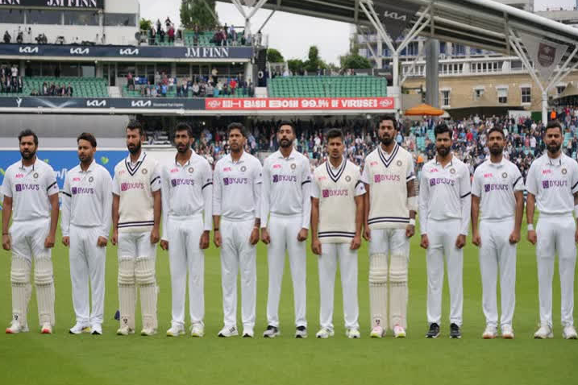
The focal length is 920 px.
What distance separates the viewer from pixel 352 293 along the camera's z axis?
10.0m

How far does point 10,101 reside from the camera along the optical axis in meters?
54.8

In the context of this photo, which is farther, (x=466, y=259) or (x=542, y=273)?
(x=466, y=259)

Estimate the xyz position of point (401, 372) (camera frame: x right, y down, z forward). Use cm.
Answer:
(97, 155, 790)

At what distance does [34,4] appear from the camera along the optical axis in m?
58.2

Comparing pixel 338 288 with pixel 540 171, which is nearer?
pixel 540 171

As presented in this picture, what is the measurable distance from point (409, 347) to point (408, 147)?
142 feet

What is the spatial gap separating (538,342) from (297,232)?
9.30 feet

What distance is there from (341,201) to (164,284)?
21.8 ft

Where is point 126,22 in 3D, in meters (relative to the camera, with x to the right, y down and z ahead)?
(-10.58, -11.02, 59.63)

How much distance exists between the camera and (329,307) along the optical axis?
1005 cm

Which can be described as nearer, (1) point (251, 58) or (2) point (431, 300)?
(2) point (431, 300)

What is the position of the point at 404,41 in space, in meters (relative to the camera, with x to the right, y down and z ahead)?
(6.85, -8.99, 54.58)

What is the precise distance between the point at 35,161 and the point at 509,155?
4031 cm

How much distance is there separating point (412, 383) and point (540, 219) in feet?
11.8

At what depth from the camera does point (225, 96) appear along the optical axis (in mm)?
56753

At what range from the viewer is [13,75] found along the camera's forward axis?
57.1 m

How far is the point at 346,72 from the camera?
202 feet

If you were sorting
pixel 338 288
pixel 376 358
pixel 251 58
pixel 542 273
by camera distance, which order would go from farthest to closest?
pixel 251 58
pixel 338 288
pixel 542 273
pixel 376 358

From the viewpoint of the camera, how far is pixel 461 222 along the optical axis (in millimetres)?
10255

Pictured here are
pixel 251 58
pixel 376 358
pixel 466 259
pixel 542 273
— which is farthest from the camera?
pixel 251 58

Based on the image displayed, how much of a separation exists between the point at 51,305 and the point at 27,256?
65 cm

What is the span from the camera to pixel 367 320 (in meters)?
11.9
